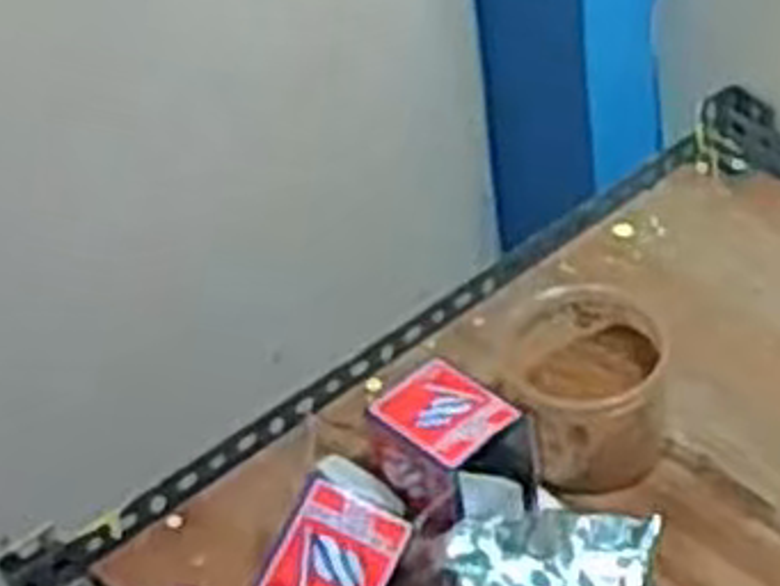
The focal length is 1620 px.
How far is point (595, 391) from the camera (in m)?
0.816
